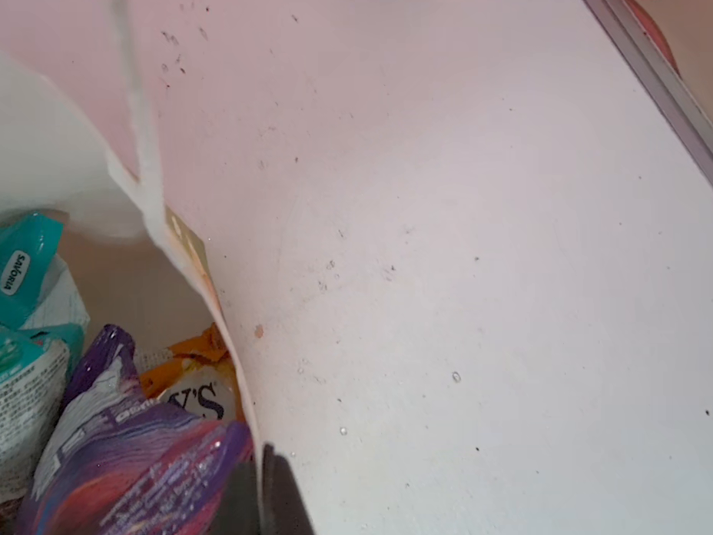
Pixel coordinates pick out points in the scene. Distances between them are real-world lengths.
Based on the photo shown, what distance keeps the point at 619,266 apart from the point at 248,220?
24.6 cm

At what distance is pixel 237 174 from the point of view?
1.185ft

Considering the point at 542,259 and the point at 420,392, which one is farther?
the point at 542,259

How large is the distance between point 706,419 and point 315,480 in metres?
0.236

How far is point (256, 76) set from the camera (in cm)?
37.5

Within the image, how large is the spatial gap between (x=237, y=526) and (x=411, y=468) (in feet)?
0.922

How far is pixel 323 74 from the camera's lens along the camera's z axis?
1.251 ft

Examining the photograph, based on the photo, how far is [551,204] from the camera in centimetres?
38.2

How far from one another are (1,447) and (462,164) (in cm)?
31.8

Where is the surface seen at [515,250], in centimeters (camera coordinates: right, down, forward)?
(10.1, -1.4, 37.5)

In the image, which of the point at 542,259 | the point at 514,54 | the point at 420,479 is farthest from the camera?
the point at 514,54

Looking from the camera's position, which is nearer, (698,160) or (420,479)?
(420,479)

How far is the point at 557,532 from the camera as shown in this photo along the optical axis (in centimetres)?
34.9

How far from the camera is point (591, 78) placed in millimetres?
402

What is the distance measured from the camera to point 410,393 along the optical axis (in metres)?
0.351

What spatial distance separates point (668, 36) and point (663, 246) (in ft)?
0.589

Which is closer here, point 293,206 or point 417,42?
point 293,206

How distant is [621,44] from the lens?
42.9 centimetres

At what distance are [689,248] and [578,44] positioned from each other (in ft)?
0.496

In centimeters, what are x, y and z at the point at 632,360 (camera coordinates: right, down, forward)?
(16.4, 4.9, 37.1)

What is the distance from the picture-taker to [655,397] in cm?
36.9

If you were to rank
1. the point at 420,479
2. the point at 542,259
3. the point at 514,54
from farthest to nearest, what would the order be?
the point at 514,54
the point at 542,259
the point at 420,479

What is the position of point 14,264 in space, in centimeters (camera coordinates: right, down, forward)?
(-17.2, -0.1, 23.4)
